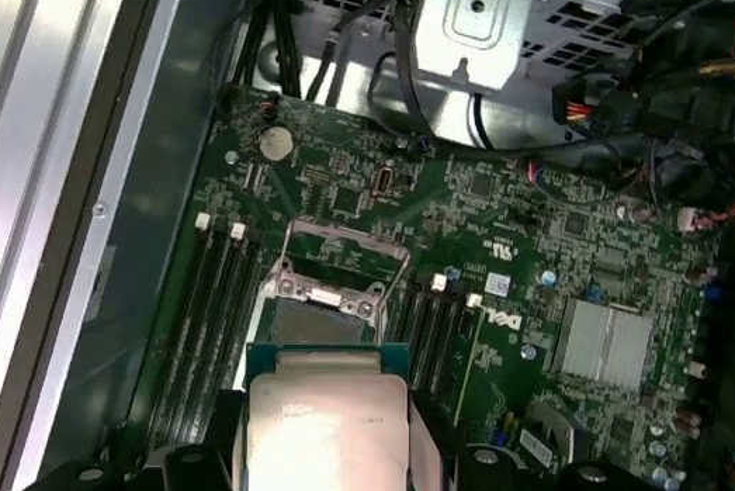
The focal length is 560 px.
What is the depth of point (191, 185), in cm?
32.7
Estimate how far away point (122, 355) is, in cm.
28.2
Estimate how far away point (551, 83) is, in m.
0.346
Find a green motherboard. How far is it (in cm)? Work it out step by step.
Position in the image: (558, 279)
Edge pixels: (173, 262), (685, 385)
Span in the image = √((685 - 173)² + (385 - 262)²) = 527 px
True span ≈ 30.2 cm
Depth = focal length × true span / span in the image = 560 × 30.2 / 527 = 32.1 cm
